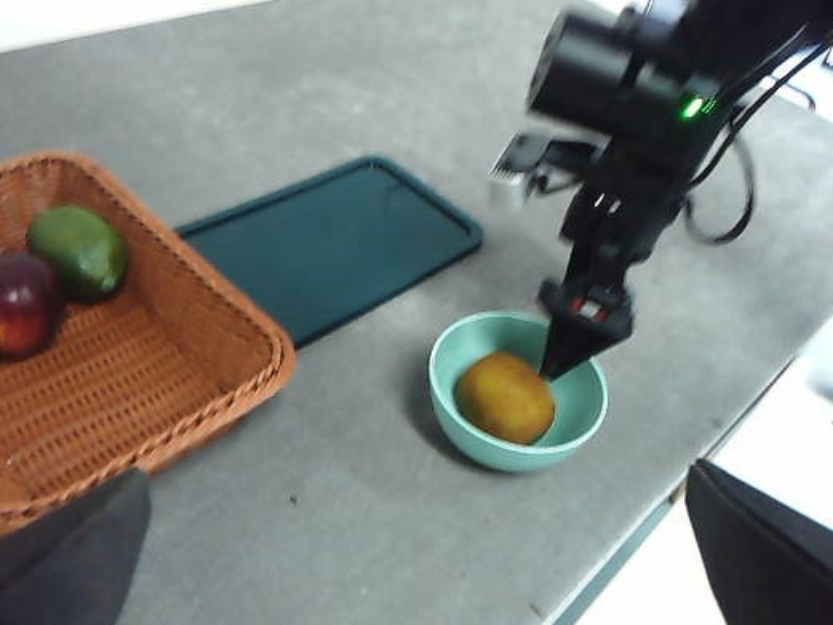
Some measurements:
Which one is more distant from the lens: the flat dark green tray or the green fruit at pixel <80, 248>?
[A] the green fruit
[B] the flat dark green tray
[B] the flat dark green tray
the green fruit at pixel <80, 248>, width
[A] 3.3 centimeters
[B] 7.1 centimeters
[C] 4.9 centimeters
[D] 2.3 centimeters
[C] 4.9 centimeters
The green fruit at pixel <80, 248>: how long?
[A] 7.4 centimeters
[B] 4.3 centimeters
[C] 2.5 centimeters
[A] 7.4 centimeters
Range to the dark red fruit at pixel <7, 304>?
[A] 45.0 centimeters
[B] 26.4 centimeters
[A] 45.0 centimeters
